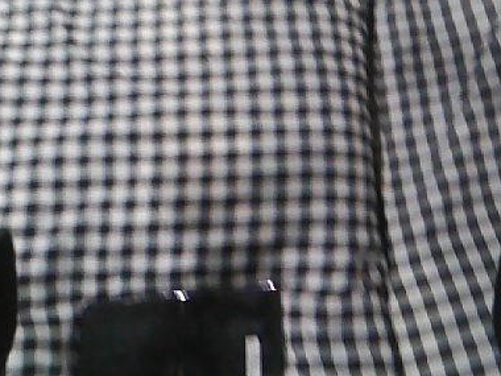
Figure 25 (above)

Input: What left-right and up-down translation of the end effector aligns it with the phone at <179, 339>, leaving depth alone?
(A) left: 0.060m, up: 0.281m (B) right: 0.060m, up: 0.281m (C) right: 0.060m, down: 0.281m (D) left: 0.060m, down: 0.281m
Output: (D) left: 0.060m, down: 0.281m
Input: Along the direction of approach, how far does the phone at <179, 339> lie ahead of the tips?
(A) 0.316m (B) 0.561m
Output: (A) 0.316m
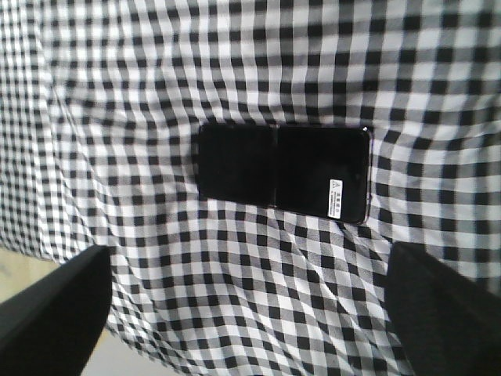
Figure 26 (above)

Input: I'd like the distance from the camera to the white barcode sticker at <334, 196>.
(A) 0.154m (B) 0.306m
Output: (B) 0.306m
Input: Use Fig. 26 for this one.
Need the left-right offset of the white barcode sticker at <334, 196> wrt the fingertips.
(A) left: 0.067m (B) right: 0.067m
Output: (B) right: 0.067m
